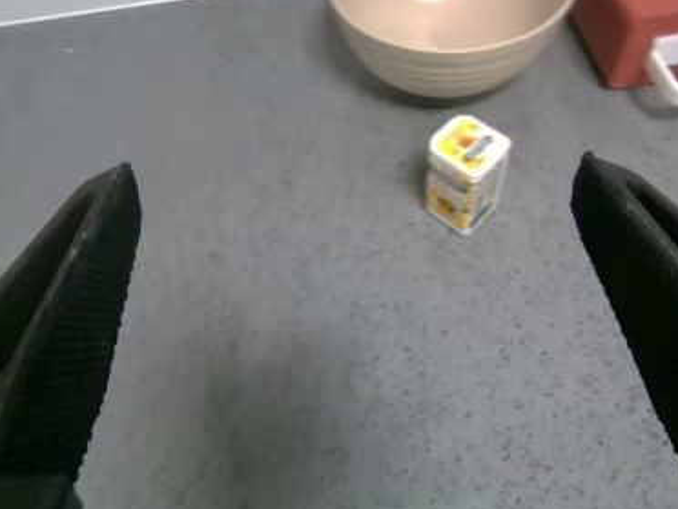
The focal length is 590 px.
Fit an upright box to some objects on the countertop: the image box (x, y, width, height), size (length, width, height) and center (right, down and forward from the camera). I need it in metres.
- small yellow white box: [425, 115, 85, 120]; [0.049, 0.047, 0.079]; [0.091, -0.049, 0.427] m

